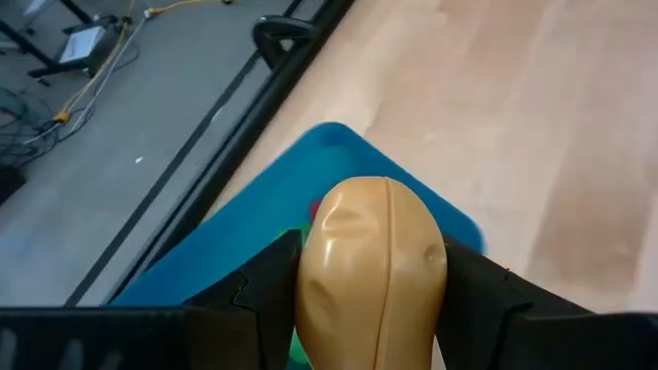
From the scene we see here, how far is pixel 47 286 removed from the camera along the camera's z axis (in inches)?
61.79

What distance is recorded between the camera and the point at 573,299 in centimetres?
17.7

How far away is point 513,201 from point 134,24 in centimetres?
343.0

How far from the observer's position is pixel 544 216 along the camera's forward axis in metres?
0.202

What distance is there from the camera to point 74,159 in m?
2.043

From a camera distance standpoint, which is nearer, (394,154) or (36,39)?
(394,154)

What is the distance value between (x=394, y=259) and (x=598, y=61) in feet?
0.885

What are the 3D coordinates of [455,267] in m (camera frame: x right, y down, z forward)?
(0.030, 0.019, 0.079)

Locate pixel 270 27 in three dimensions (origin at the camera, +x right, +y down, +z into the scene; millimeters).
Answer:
(-64, -170, 349)

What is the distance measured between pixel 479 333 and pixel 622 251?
0.170m

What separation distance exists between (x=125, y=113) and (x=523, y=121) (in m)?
2.411

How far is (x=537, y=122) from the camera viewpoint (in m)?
0.233

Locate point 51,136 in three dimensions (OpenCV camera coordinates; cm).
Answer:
(-195.7, -36.4, 230.0)

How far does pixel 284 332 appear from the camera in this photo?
79 millimetres

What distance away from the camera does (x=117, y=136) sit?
201.3 centimetres

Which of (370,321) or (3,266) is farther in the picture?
(3,266)

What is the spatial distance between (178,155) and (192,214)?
5.286 ft

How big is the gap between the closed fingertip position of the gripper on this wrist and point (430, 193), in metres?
0.066

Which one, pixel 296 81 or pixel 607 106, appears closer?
pixel 607 106

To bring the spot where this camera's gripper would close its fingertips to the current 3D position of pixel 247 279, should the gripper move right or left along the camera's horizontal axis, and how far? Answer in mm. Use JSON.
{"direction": "left", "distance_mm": 28}

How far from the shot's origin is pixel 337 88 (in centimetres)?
31.7

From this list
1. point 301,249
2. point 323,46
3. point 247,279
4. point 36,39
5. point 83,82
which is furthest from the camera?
point 36,39

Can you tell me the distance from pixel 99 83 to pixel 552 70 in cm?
298.8

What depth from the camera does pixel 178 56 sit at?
2.249 meters

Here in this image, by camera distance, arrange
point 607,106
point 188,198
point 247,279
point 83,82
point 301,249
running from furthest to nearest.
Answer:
point 83,82 > point 188,198 > point 607,106 > point 301,249 > point 247,279

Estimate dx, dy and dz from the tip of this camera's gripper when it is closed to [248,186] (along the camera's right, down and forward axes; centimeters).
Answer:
(-6.1, -2.0, 9.2)

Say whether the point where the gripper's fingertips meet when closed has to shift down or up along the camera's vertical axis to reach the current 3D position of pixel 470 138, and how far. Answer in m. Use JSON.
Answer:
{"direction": "up", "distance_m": 0.056}
